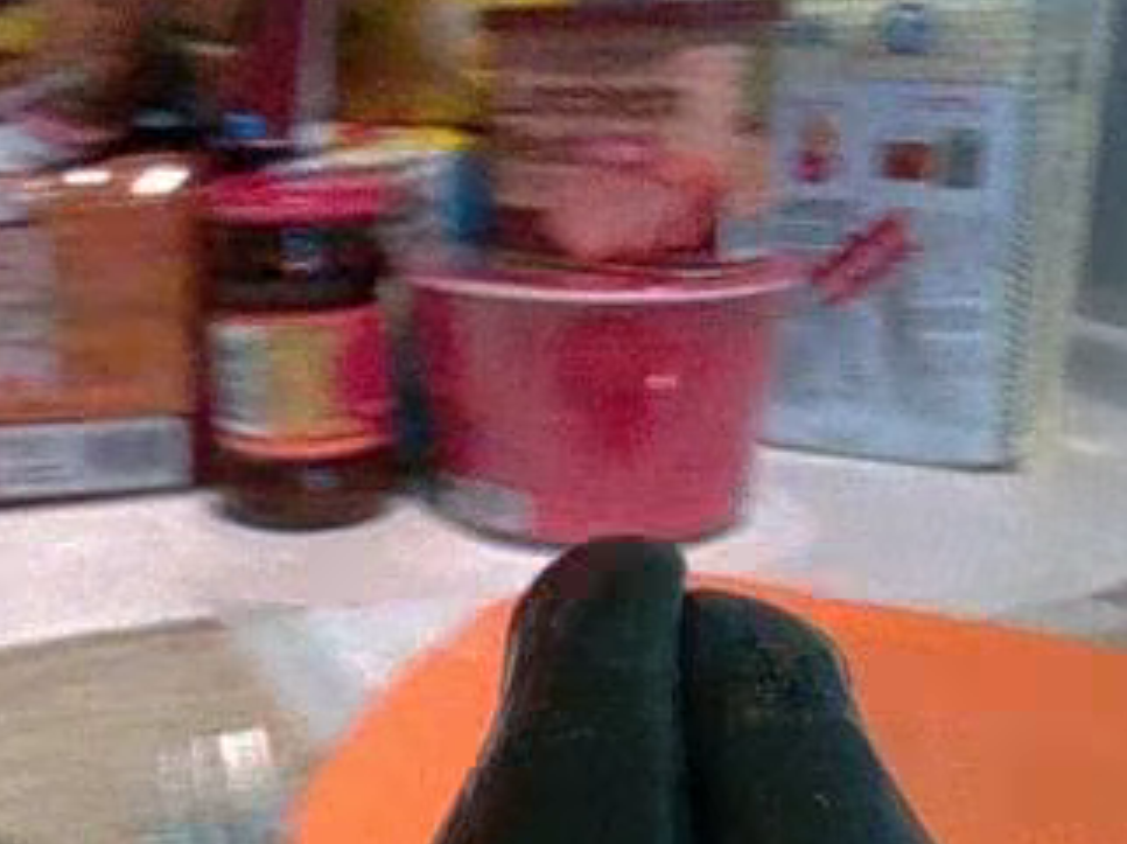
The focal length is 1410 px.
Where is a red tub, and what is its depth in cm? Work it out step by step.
Location: (596, 404)
Edges: (433, 411), (766, 403)
Size in pixels = sqrt((766 - 433)^2 + (411 - 403)^2) = 333 px
True size: about 10.6 cm
Distance = focal length * true size / size in pixels = 1410 * 10.6 / 333 = 44.9 cm
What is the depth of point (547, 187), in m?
0.444
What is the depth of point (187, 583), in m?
0.418
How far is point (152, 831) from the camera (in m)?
0.276
